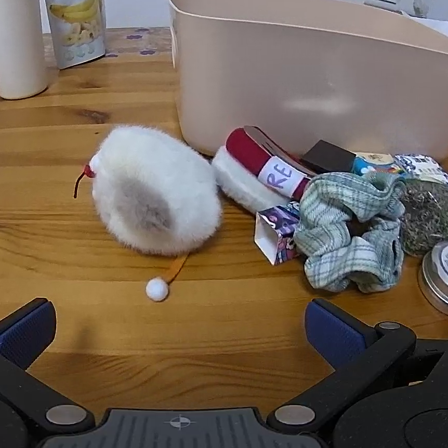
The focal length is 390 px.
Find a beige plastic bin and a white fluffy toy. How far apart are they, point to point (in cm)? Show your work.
Beige plastic bin: pixel (307, 69), depth ≈ 25.2 cm
White fluffy toy: pixel (154, 189), depth ≈ 21.1 cm
Offset in the image plane ≈ 13.7 cm
Depth offset = 25.2 − 21.1 = 4.1 cm
Straight-line distance = √(offset in the image plane² + depth offset²) = √(13.7² + 4.1²) = 14.3 cm
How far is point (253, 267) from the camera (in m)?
0.23
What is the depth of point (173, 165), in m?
0.22
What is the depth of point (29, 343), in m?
0.12
